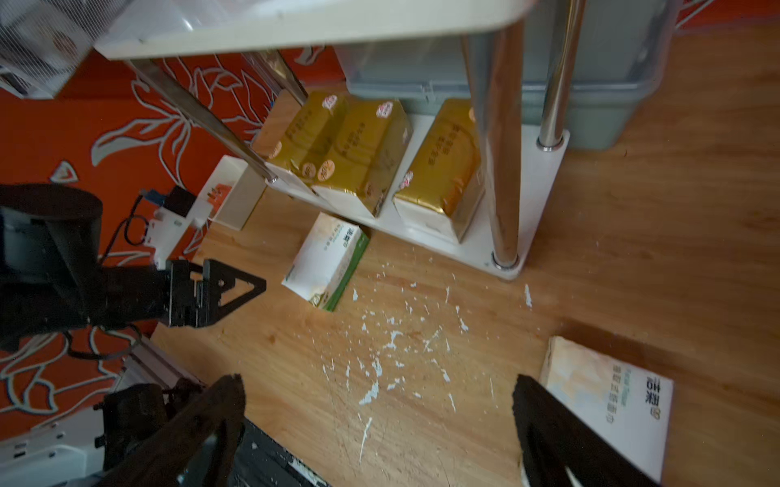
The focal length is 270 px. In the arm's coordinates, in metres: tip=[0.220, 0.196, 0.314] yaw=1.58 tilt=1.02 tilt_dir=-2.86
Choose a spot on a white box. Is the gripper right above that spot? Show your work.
White box: at (329, 256)
Going straight down, the gripper lands at: (478, 397)
Offset right in the image ≈ -0.198 m
Offset up in the image ≈ 0.188 m
Image right, in the arm's axes = (cos(yaw), sin(yaw)) = (cos(1.58), sin(1.58)) = (-0.009, 1.000)
Image up, in the arm's axes = (-sin(yaw), cos(yaw)) = (-1.000, -0.009)
Move = offset right × image right + offset up × image up = -0.198 × (-0.009, 1.000) + 0.188 × (-1.000, -0.009) = (-0.186, -0.200) m
New position = tip + move = (0.220, 0.196) + (-0.186, -0.200) = (0.034, -0.004) m
Distance to move = √((-0.186)² + (-0.200)²) = 0.273 m
Lined up (within 0.02 m)? 0.273 ≥ 0.02, so no
